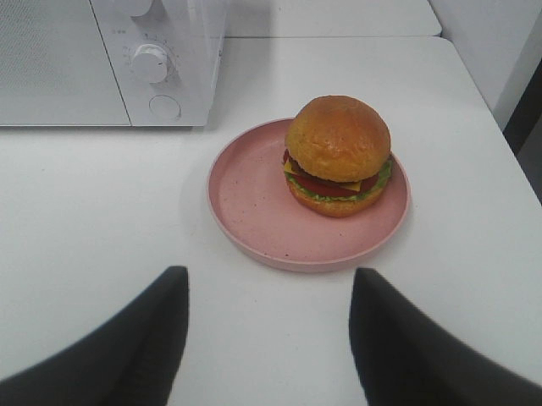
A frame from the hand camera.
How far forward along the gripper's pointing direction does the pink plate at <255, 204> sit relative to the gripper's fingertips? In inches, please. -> about 12.9 in
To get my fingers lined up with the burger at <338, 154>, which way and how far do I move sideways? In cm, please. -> right by 6.8 cm
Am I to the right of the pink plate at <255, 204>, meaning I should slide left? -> yes
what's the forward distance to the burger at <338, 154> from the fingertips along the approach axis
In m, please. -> about 0.275 m
